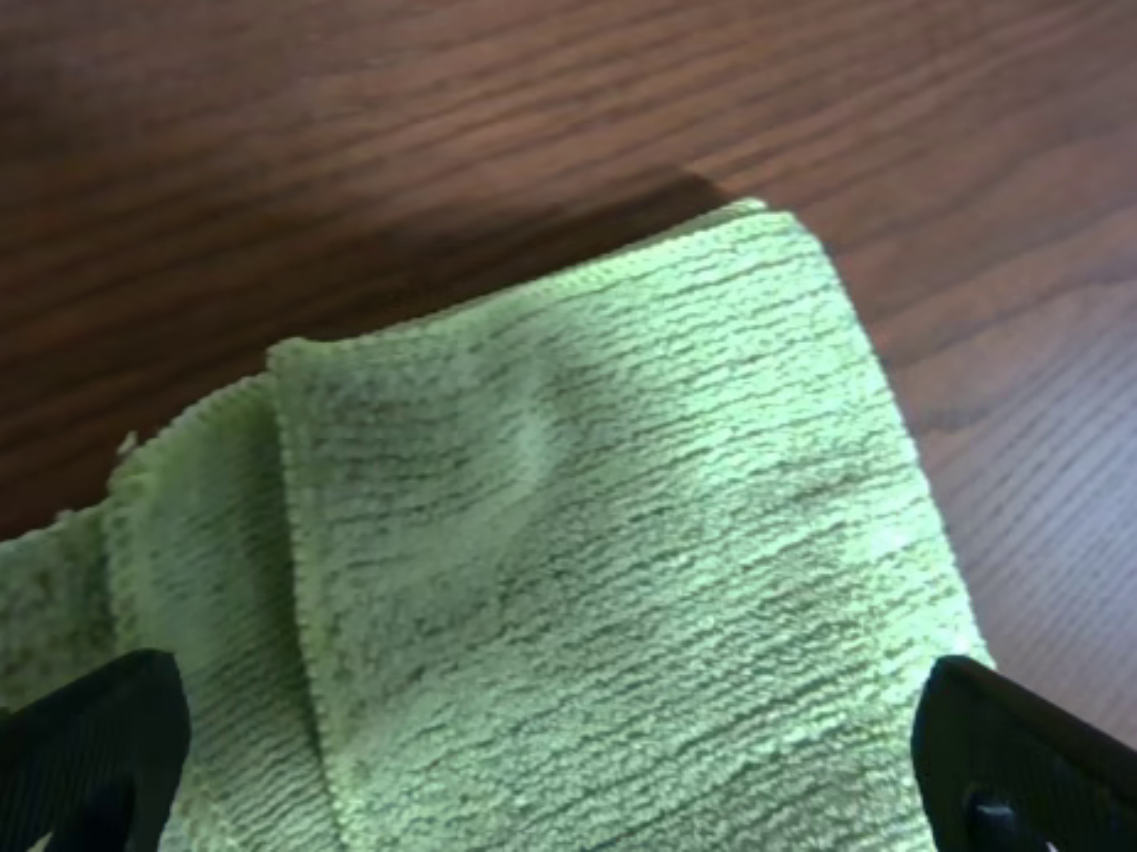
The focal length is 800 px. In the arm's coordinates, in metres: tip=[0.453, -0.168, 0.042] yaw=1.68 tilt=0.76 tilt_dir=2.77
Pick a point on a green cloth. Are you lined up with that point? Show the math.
Green cloth: at (527, 560)
Where the gripper would land if it went straight down: (465, 667)
Gap right in the picture ≈ 0.010 m
Gap up in the picture ≈ 0.016 m
Picture right, in the arm's axes = (cos(yaw), sin(yaw)) = (cos(1.68), sin(1.68)) = (-0.109, 0.994)
Picture up, in the arm's axes = (-sin(yaw), cos(yaw)) = (-0.994, -0.109)
Move = gap right · picture right + gap up · picture up = 0.010 · (-0.109, 0.994) + 0.016 · (-0.994, -0.109) = (-0.017, 0.008) m
Target = tip + move = (0.453, -0.168) + (-0.017, 0.008) = (0.436, -0.160) m
Distance to move = √((-0.017)² + 0.008²) = 0.019 m
Lined up (within 0.02 m)? 0.019 < 0.02, so yes
